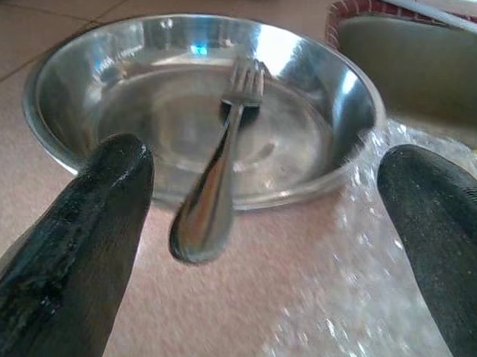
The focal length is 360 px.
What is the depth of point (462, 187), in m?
0.07
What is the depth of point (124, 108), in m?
0.20
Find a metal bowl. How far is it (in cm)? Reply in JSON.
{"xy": [147, 77], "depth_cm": 21.6}
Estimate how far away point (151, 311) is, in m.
0.12
